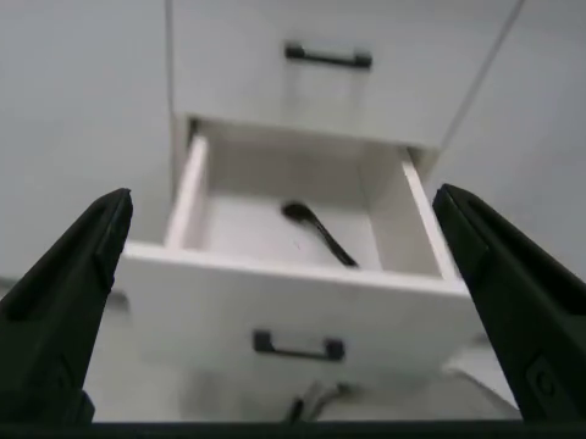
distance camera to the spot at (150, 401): 73.1cm
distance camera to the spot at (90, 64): 45.7cm
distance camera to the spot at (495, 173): 60.3cm
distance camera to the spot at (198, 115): 51.2cm
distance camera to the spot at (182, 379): 77.9cm
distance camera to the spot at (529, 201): 64.4cm
